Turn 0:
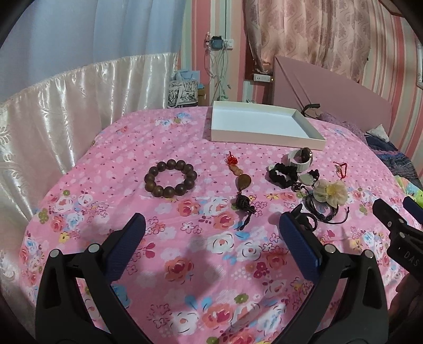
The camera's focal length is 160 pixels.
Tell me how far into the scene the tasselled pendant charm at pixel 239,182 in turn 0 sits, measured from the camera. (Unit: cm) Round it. 29
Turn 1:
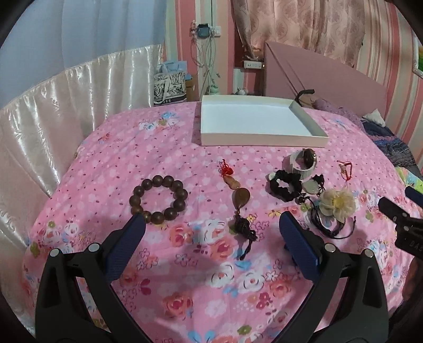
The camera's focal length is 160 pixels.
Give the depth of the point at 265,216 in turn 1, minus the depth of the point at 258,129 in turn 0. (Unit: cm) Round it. -24
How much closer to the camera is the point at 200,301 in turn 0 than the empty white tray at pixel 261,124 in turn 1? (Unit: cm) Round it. 29
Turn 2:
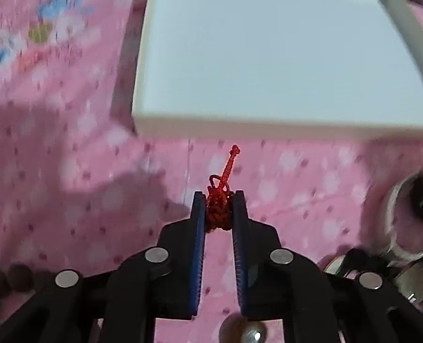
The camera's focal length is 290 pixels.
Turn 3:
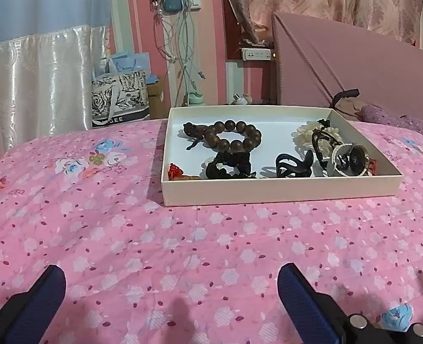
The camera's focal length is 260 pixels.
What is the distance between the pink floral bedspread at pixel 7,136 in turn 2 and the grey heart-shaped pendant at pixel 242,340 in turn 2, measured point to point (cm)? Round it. 22
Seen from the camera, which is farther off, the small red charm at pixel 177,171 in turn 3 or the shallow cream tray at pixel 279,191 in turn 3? small red charm
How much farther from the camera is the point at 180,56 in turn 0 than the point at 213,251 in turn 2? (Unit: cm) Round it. 93
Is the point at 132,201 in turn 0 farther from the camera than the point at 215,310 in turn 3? Yes.
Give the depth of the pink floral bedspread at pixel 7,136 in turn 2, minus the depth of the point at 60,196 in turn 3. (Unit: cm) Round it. -10
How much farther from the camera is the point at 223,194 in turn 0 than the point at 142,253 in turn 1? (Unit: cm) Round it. 9
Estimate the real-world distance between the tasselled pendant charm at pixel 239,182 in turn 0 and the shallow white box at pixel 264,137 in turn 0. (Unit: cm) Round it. 16
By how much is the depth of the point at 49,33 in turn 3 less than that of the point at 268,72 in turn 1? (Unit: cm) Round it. 53
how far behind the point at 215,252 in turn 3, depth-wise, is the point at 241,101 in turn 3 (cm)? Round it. 102
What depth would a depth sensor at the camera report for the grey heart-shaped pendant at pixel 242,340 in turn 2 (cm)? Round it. 16
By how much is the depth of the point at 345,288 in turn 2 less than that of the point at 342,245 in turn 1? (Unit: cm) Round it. 11
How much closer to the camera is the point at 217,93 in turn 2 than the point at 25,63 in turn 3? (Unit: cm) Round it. 22
